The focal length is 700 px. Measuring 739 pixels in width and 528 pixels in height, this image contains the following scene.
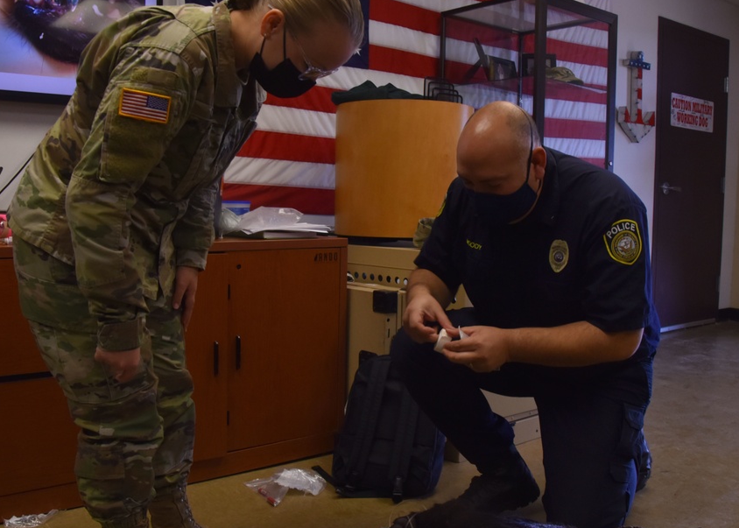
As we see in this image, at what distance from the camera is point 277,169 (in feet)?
8.69

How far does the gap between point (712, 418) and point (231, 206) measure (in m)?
1.98

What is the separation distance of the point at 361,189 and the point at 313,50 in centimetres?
134

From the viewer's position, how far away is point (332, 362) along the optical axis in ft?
7.33

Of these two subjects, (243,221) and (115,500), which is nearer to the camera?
(115,500)

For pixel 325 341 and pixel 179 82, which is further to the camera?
pixel 325 341

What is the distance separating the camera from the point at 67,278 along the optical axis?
3.81ft

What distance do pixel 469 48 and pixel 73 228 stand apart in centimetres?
259

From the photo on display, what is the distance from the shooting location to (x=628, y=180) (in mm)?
4377

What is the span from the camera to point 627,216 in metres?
1.45

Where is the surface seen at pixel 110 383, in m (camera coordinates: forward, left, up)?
(1.17, 0.44, -0.20)

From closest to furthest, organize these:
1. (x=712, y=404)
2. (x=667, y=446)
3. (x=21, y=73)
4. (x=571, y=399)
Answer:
(x=571, y=399), (x=21, y=73), (x=667, y=446), (x=712, y=404)

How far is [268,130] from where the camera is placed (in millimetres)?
2608

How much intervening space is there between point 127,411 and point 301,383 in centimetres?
100

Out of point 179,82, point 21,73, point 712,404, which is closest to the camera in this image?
point 179,82

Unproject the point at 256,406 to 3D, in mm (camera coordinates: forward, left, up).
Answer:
(2060, 337, -424)

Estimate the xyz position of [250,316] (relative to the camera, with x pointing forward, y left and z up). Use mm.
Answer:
(2046, 349, -155)

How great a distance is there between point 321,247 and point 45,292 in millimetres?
1100

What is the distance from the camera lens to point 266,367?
2080mm

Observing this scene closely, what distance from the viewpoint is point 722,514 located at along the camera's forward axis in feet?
6.06

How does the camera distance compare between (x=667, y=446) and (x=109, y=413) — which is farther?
(x=667, y=446)

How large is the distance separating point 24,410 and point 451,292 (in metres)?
1.08

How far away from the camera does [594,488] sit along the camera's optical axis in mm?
1423
